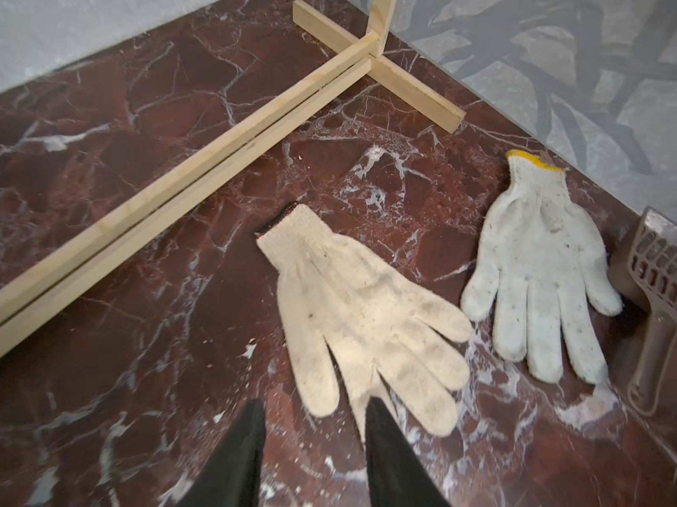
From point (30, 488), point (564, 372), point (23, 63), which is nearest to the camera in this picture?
point (30, 488)

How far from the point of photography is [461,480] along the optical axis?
0.223 meters

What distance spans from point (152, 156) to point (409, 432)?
34.5 centimetres

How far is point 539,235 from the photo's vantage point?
31.1 cm

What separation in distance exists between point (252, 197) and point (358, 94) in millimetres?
192

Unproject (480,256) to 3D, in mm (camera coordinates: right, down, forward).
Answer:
(136, 2, 292)

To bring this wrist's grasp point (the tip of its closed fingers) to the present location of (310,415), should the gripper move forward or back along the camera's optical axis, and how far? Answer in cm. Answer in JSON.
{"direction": "forward", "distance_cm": 12.6}

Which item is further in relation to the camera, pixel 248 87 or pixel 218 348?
pixel 248 87

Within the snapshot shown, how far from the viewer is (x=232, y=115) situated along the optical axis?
323 mm

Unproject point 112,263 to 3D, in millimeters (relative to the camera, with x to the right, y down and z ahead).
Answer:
(-191, 8, 223)

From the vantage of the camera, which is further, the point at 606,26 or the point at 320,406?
the point at 606,26

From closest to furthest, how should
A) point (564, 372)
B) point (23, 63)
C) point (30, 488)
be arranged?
point (30, 488) → point (564, 372) → point (23, 63)

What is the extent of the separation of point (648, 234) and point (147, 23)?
65.5cm

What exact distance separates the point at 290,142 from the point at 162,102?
0.520 feet

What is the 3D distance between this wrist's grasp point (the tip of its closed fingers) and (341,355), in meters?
0.142

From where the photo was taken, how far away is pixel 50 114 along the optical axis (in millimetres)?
286

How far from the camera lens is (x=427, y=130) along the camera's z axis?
1.175 feet

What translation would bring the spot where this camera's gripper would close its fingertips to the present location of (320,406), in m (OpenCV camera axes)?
(-0.006, 0.061, 0.125)

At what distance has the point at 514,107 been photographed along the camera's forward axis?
44.6 cm

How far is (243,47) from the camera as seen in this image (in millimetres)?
369

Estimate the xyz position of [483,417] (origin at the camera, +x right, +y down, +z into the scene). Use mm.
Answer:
(116, 125, 243)

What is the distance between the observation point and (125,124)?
29.6 cm

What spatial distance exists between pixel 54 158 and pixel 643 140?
66.4cm

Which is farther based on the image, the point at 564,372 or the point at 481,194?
the point at 481,194

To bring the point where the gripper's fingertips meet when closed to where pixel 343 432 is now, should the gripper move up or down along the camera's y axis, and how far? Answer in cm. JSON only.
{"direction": "down", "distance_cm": 7.9}

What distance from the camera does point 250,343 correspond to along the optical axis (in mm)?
234

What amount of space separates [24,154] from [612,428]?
59.4 centimetres
